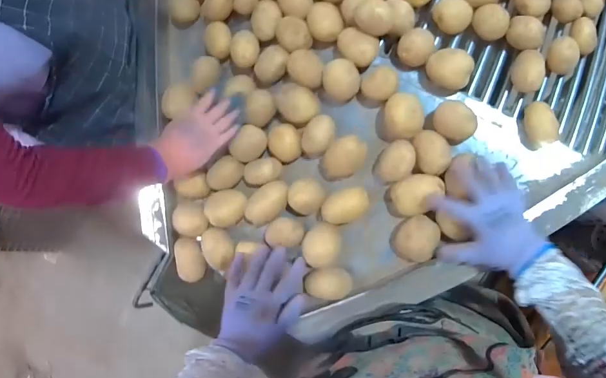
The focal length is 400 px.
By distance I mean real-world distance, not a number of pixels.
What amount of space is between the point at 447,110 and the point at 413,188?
12.7 cm

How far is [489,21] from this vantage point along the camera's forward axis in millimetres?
535

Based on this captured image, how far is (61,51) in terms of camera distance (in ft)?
1.48

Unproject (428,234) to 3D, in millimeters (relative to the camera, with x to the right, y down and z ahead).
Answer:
(177, 67, 543)

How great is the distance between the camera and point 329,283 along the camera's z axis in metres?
0.59

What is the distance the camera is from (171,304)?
794mm

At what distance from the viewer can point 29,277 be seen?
1504 mm

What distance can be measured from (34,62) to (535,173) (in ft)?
2.46

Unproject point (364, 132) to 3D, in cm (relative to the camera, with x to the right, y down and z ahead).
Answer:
(9.6, -8.7, 61.4)

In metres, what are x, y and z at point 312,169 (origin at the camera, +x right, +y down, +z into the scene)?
(0.016, -0.032, 0.651)

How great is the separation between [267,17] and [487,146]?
1.389 ft

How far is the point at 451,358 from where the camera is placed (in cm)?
33.5

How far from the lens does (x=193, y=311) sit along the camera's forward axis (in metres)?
0.80

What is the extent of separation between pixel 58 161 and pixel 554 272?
622 millimetres

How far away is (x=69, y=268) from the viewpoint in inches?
57.21

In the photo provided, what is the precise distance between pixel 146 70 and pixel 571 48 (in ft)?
2.42

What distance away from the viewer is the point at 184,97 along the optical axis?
2.137 feet

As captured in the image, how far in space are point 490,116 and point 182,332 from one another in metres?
1.31
